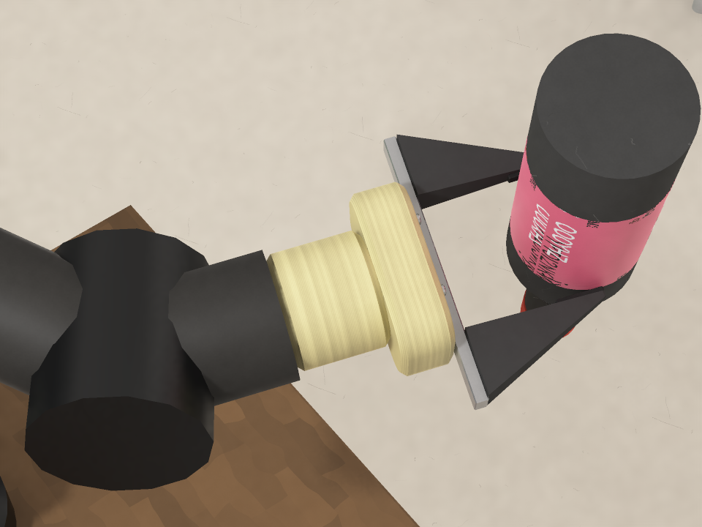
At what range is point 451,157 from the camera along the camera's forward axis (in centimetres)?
63.2

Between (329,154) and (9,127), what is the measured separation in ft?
1.68

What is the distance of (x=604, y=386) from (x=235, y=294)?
142.5 centimetres

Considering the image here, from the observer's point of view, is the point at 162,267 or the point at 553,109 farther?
the point at 162,267

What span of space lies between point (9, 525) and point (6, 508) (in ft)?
0.04

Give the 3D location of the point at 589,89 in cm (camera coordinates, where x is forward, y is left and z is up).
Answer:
(52.1, -8.8, 6.4)

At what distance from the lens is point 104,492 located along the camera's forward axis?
33.77 inches

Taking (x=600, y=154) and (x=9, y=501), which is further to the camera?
(x=9, y=501)

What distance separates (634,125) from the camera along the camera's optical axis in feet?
1.69

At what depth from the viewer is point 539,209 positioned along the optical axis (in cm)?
56.3

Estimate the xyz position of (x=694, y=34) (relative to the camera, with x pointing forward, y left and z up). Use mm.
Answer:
(2364, -574, 384)

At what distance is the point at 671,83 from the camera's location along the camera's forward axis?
1.710 ft

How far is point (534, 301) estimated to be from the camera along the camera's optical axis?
0.69 metres

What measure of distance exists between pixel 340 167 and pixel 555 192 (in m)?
1.66

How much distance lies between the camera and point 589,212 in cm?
53.9

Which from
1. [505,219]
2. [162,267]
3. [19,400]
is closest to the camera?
[162,267]

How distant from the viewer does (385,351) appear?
198.2 centimetres
